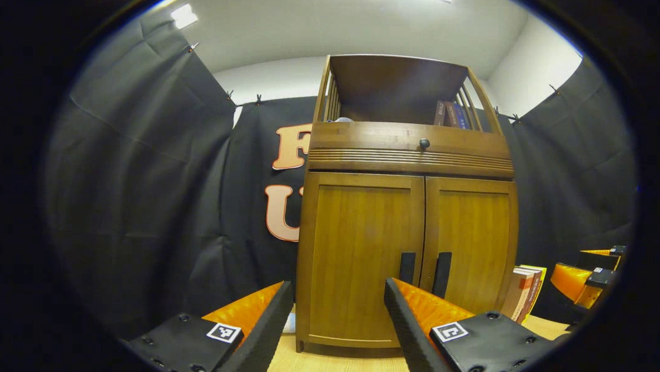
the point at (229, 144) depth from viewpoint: 1163 millimeters
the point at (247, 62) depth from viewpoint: 2122 millimeters
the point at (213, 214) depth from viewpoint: 954 millimeters
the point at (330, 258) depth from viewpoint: 427 millimeters
